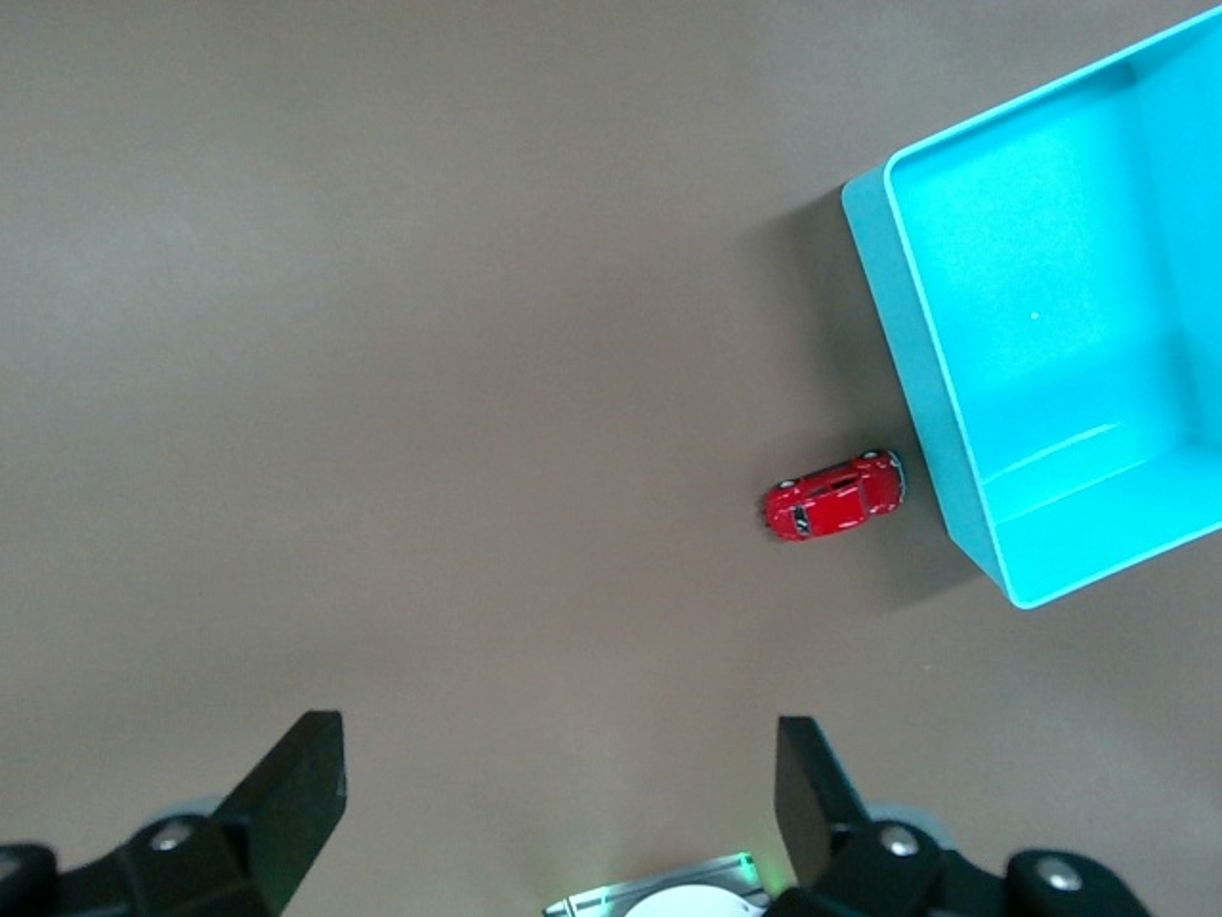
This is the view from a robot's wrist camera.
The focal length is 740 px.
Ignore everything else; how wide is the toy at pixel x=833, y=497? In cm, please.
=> Something like 4.9 cm.
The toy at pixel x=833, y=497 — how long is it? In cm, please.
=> 11.1 cm.
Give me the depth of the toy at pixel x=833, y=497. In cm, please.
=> About 55.2 cm from the camera.
